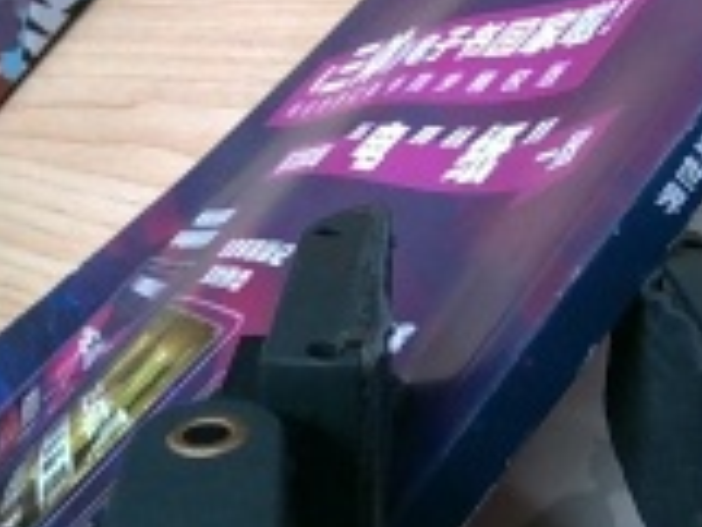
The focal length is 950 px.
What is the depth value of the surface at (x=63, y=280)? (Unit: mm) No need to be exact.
252 millimetres

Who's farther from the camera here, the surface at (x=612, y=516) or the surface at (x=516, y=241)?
the surface at (x=612, y=516)

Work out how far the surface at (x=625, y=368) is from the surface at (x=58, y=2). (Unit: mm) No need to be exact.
300 millimetres

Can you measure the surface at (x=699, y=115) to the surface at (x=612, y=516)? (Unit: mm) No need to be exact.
61 millimetres

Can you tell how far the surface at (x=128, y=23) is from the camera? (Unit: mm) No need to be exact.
335 millimetres

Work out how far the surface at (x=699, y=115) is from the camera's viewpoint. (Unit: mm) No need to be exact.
85 millimetres

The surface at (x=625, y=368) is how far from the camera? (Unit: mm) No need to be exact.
94 millimetres

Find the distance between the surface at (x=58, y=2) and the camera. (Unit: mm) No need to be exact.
344 millimetres

